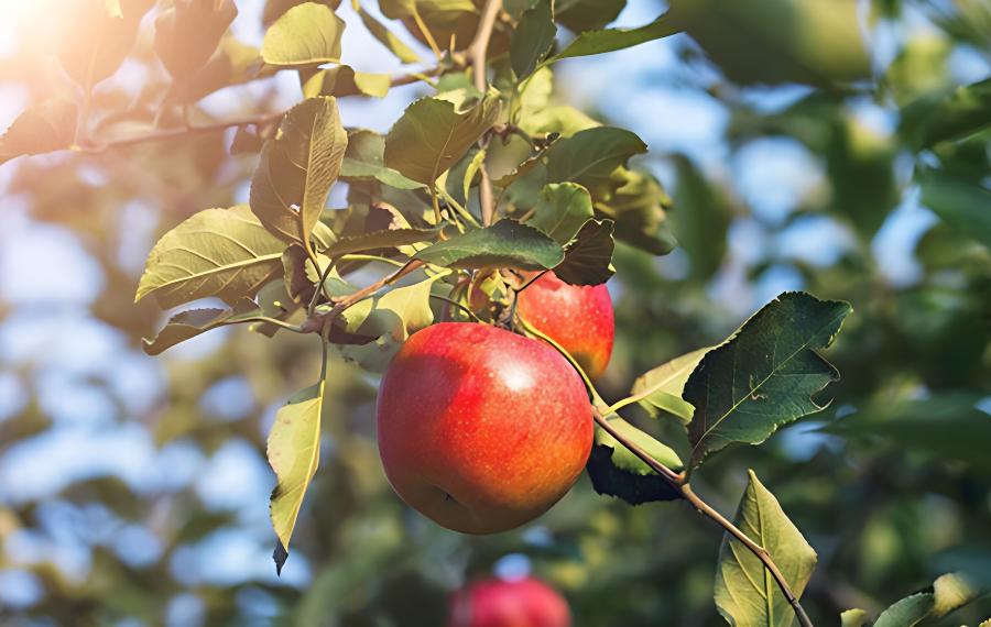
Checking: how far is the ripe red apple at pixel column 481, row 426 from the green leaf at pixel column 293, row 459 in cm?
6.8 centimeters.
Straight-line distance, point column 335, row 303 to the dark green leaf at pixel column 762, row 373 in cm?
15.5 centimeters.
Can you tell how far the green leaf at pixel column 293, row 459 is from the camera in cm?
57.8 centimeters.
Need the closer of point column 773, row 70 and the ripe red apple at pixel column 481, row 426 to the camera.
Point column 773, row 70.
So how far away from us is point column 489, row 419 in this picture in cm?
59.1 centimeters.
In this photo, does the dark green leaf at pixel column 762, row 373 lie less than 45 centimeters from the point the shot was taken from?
No.
